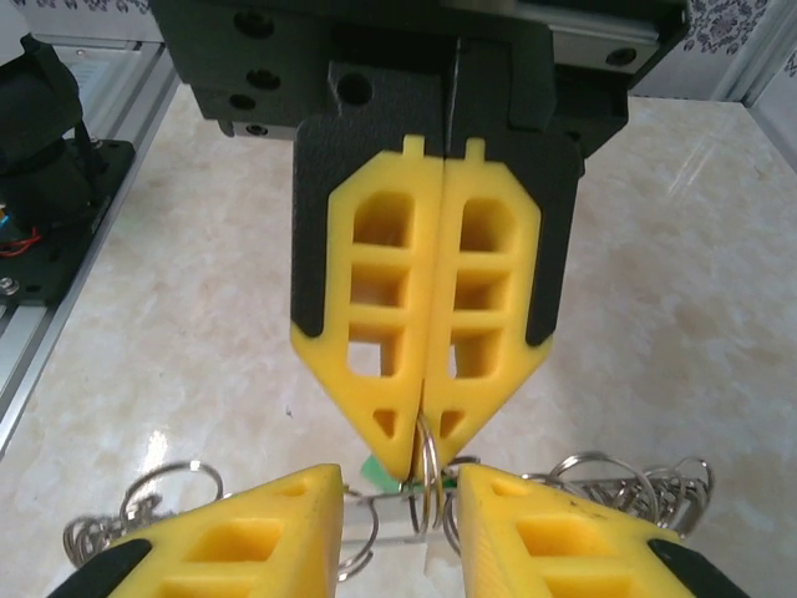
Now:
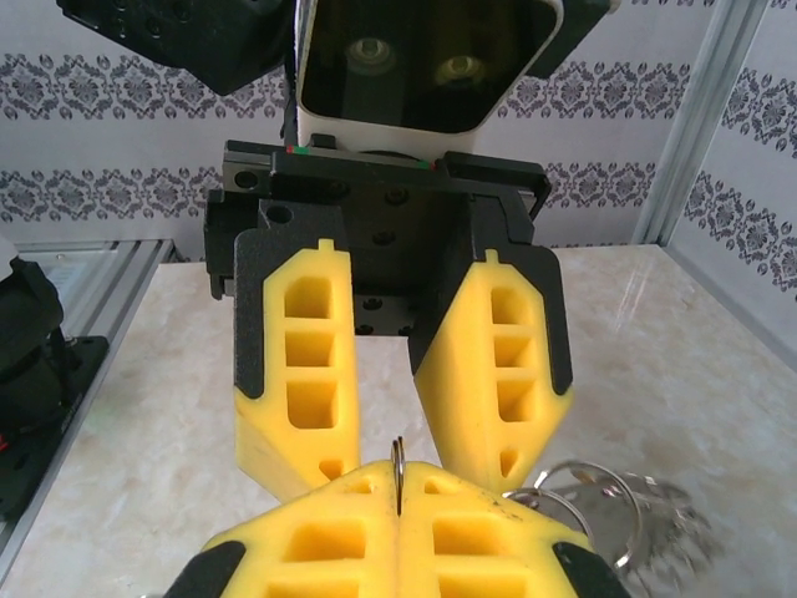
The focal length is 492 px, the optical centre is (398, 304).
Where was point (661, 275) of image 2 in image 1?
[738, 139]
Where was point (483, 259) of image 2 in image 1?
moved
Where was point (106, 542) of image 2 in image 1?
[138, 336]
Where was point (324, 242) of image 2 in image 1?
moved
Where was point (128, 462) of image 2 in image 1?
[157, 267]
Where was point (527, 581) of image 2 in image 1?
on the gripper
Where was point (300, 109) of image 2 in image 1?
moved
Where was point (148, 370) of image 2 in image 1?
[176, 181]
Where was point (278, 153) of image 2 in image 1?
moved
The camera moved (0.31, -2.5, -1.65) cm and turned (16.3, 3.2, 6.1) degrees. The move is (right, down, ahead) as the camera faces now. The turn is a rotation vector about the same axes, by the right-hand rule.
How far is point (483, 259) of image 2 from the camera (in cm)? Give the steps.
Match in image 1: it moved, so can't triangulate
Estimated depth ≈ 12.5 cm
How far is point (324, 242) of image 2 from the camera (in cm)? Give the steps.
Match in image 1: it moved, so can't triangulate
Estimated depth ≈ 11.6 cm
